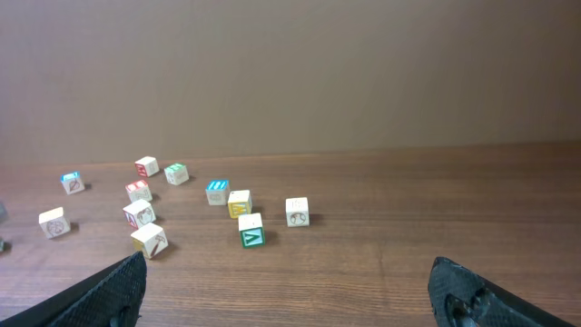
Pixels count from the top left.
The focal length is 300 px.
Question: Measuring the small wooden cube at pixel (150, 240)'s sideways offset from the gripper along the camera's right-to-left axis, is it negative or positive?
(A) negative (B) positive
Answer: B

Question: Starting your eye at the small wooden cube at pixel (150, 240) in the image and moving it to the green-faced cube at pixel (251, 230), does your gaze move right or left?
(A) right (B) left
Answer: A

